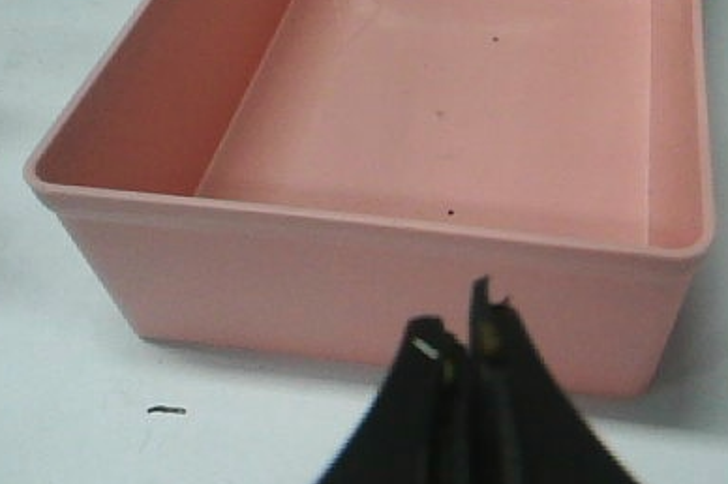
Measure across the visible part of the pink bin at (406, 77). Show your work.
True size: about 23.6 cm
Opposite edges: (87, 81), (703, 107)
Size in pixels = sqrt((703 - 87)^2 + (107 - 81)^2) = 617 px
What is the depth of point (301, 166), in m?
0.463
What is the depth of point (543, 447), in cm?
8.2
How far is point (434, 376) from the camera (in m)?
0.095
